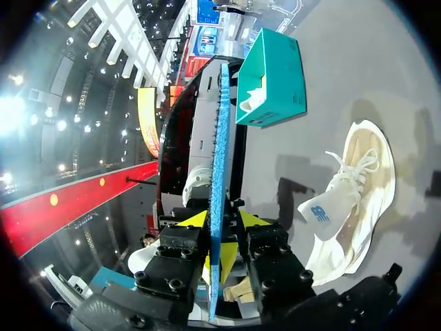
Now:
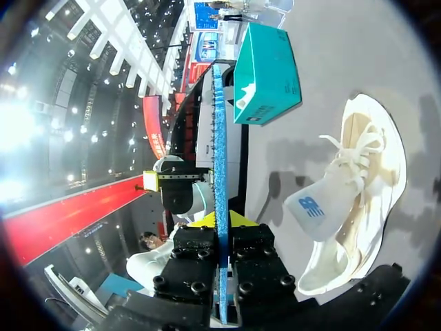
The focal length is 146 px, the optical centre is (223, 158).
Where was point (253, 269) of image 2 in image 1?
on the gripper
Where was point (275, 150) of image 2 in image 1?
[275, 153]
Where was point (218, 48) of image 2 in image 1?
[217, 43]
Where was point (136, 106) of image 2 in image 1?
[130, 97]
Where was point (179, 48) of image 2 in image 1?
[178, 41]
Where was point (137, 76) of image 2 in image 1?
[134, 66]
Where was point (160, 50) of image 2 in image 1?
[158, 42]
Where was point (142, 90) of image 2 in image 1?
[137, 81]
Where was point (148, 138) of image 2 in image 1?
[141, 129]
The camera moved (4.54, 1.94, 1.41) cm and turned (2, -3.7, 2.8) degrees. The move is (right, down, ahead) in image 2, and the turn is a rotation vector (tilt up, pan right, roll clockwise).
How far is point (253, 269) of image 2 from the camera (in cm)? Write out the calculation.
In image 1: it moves with the camera, so can't triangulate
Depth ≈ 5.4 cm
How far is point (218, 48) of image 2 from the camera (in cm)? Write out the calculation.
In image 1: (217, 43)
Lens distortion: too large to triangulate
Depth ≈ 524.1 cm
